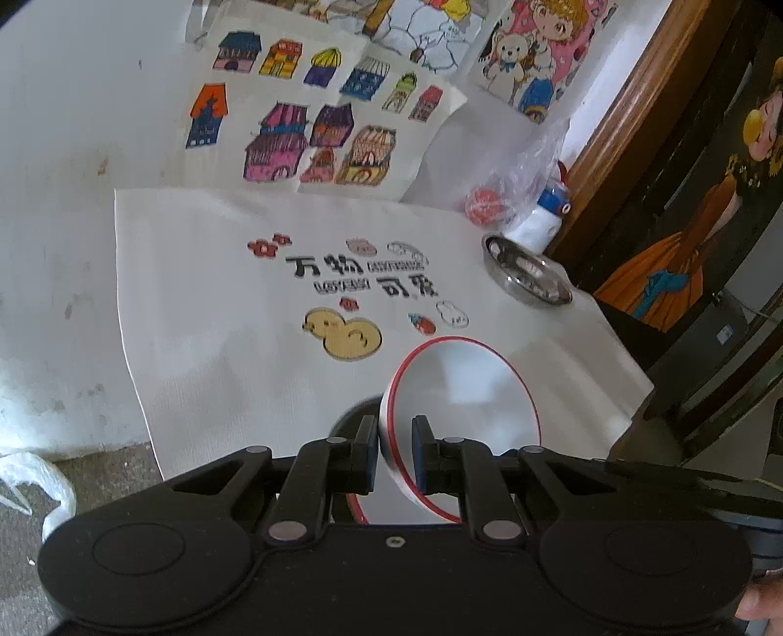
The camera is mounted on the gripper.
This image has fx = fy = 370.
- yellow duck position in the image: x=342, y=335
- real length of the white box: Can't see any white box
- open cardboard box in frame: NO
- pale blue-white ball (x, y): Pale blue-white ball not visible
